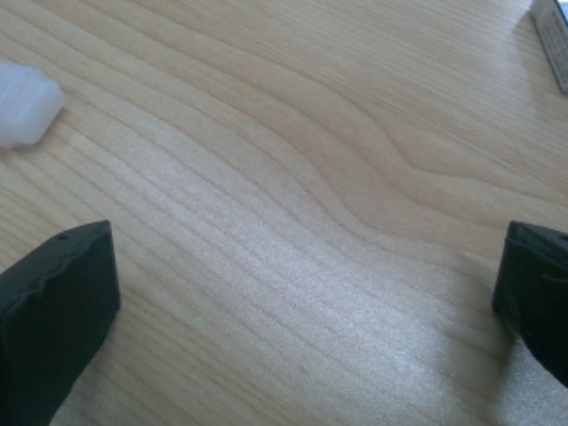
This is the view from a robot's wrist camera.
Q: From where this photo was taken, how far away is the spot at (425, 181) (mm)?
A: ~114 mm
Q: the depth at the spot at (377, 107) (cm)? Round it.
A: ~13 cm
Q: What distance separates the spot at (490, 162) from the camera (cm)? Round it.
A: ~12 cm
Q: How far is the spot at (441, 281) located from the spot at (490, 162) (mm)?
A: ~43 mm
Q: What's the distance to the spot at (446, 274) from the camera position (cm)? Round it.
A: ~10 cm
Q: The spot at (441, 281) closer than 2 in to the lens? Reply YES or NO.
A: NO
